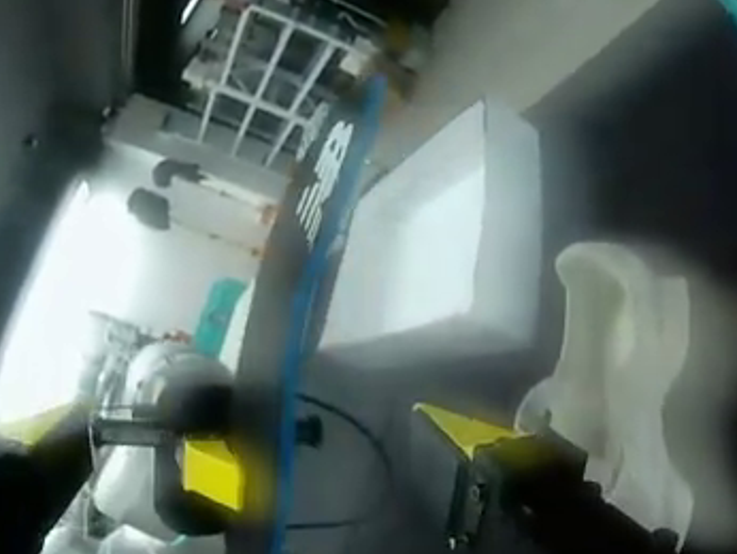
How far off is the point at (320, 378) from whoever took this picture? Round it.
Roughly 0.95 metres.
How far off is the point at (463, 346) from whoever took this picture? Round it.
Roughly 0.52 metres.
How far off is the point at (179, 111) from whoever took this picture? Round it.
Roughly 4.80 metres.
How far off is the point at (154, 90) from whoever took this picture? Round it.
Roughly 4.74 metres.
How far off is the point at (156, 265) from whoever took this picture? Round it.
Roughly 4.32 metres.
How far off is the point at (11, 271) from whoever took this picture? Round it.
Roughly 3.63 metres.
